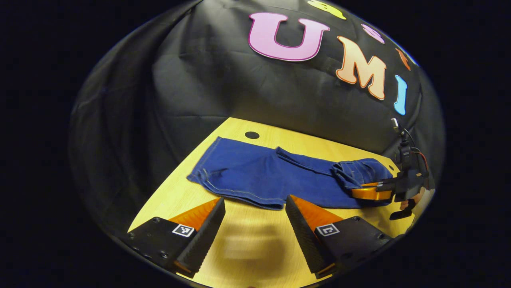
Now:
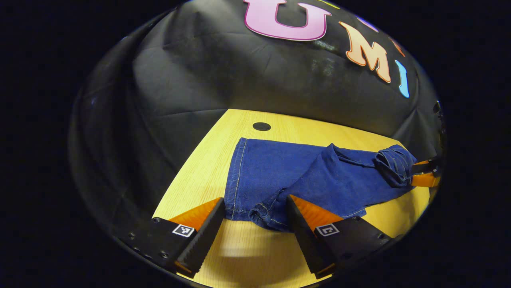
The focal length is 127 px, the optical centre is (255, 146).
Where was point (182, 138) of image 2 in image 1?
[188, 137]
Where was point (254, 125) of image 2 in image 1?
[246, 134]
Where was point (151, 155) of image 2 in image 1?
[159, 148]
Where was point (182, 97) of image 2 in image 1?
[192, 103]
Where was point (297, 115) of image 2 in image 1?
[286, 127]
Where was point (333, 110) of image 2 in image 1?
[320, 125]
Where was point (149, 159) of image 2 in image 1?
[156, 151]
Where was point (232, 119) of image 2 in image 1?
[230, 126]
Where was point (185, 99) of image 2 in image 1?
[194, 105]
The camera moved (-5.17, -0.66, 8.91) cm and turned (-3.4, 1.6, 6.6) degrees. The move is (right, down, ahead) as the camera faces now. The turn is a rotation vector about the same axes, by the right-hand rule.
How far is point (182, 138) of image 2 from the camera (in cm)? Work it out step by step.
Same point in image 1: (188, 137)
Lens distortion: too large to triangulate
Depth by eye ≈ 46.3 cm
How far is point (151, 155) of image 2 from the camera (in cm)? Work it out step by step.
Same point in image 1: (159, 148)
Lens distortion: too large to triangulate
Depth by eye ≈ 42.2 cm
